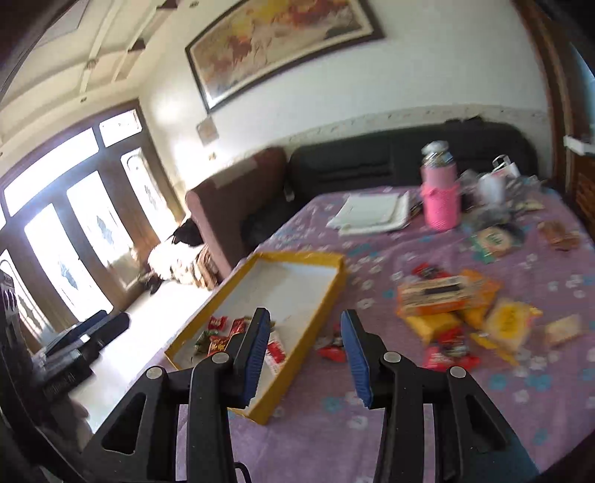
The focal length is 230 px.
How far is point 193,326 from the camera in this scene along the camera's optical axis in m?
0.40

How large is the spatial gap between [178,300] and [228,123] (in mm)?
1897

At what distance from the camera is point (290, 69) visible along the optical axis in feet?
4.67

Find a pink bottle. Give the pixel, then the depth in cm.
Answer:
[439,193], 39.3 cm

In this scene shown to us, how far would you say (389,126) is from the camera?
4.645ft

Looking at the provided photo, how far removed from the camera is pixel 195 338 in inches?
15.28

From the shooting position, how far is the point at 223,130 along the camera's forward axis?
2.08 m

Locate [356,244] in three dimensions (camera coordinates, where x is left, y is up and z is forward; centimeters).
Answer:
(-11.5, 2.4, 48.4)

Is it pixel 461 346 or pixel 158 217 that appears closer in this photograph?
pixel 461 346

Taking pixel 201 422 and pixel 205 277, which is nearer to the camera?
pixel 201 422

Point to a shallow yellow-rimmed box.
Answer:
(309, 308)

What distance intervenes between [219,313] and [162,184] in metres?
3.29

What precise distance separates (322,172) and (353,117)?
0.52 meters

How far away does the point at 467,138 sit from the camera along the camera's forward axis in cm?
101.8

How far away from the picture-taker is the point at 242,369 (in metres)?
0.07

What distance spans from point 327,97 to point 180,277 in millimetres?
2145

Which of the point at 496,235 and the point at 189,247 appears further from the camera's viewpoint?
the point at 189,247

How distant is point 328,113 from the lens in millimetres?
1562

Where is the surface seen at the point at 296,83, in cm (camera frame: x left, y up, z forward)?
(5.3, 141.6, 149.3)
